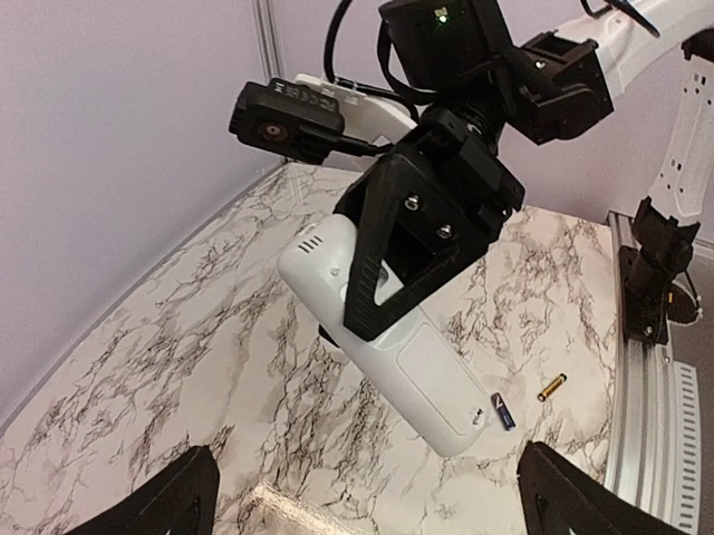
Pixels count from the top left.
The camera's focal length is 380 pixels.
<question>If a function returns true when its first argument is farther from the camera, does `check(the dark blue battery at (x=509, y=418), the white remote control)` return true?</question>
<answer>yes</answer>
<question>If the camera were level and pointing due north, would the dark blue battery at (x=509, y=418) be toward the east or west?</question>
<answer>east</answer>
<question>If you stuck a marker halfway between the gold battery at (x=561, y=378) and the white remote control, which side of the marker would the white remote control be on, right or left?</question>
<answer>left</answer>
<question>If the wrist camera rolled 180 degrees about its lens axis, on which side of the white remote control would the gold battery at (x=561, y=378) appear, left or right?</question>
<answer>left</answer>
